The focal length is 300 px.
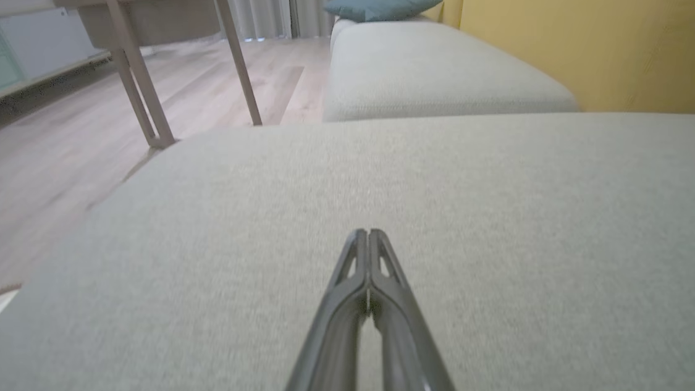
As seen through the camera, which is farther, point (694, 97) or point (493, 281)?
point (694, 97)

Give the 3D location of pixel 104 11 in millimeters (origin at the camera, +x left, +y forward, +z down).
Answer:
(605, 777, -460)

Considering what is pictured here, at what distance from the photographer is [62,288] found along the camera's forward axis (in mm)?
230

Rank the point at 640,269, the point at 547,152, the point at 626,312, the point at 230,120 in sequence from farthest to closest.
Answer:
the point at 230,120
the point at 547,152
the point at 640,269
the point at 626,312

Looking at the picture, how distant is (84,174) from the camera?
1136mm

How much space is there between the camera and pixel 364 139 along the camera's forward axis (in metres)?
0.384

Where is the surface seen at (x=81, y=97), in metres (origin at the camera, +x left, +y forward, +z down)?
(1.676, 1.964, -0.617)

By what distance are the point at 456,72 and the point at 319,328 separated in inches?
28.67

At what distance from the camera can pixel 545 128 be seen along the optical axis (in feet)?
1.242

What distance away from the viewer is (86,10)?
2.629 ft

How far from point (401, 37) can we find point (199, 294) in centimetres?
110.2

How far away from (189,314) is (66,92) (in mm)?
2720

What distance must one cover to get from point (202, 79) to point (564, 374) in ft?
7.977

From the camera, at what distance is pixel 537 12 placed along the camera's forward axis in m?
0.829

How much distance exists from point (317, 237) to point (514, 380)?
162 mm

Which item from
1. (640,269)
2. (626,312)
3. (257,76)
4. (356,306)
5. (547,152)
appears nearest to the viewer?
(356,306)

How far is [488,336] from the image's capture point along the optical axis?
0.169 metres

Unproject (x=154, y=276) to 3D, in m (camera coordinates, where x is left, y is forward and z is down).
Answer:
(0.143, 0.227, 0.060)

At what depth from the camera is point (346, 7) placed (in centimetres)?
159.9

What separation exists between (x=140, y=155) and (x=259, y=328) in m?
1.324

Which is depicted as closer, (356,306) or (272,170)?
(356,306)

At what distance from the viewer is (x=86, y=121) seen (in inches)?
62.88

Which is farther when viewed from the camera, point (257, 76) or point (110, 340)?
point (257, 76)
